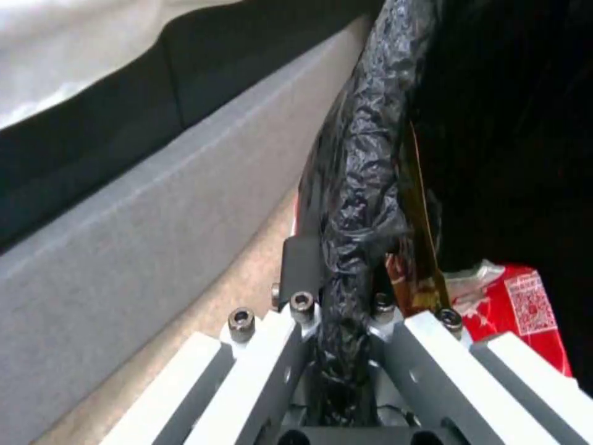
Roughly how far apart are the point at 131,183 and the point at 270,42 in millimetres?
275

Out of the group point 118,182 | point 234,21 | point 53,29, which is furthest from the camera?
point 234,21

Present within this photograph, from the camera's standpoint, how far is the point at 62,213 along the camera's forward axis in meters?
0.30

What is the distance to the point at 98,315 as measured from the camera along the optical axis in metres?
0.35

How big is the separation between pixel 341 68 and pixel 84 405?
2.275 ft

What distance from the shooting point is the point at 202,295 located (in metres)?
0.48

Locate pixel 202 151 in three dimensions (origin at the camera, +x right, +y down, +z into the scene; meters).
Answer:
(-0.128, -0.073, 0.403)

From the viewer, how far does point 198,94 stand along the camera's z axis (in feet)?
1.31

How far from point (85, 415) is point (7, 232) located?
7.77 inches

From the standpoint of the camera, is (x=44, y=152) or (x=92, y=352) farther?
(x=92, y=352)

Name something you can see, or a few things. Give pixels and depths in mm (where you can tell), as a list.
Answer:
- red-and-white wrapper (525, 306): 216 mm
- gold-brown wrapper (424, 272)

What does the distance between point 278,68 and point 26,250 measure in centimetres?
40.0

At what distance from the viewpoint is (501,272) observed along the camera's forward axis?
22.7 cm

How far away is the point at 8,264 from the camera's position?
274 mm

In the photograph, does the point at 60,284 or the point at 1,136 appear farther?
the point at 60,284

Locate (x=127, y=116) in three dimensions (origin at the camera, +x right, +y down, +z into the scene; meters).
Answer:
(-0.186, -0.089, 0.327)

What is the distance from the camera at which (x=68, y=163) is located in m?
0.29

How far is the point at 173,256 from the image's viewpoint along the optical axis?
0.41 meters
